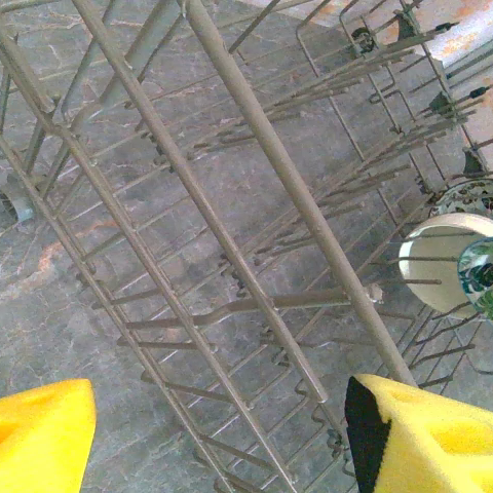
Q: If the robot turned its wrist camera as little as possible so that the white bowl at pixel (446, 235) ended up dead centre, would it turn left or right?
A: right
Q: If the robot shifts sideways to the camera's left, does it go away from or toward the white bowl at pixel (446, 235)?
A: away from
